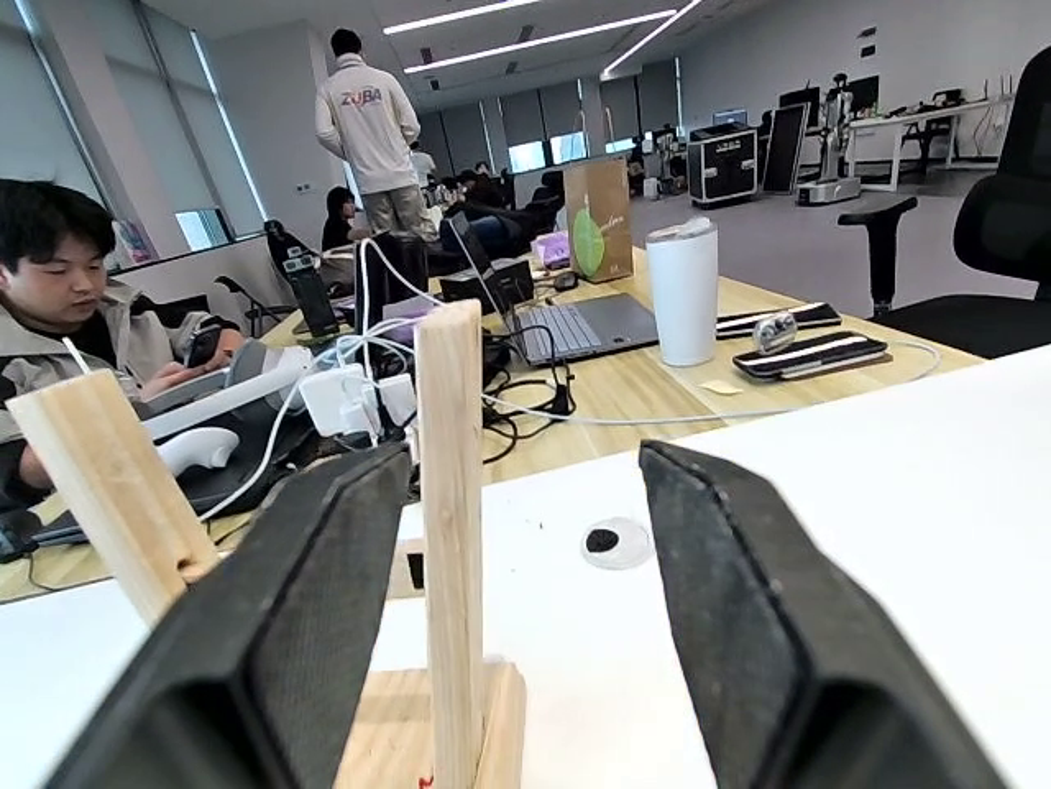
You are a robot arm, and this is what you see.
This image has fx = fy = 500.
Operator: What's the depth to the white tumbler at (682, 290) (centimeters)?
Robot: ~62.2 cm
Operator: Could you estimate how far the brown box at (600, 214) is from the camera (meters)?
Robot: ~1.201 m
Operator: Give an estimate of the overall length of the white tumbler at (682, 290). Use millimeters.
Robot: ~180 mm
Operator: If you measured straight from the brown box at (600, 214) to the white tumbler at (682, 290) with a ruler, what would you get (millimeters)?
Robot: ~671 mm
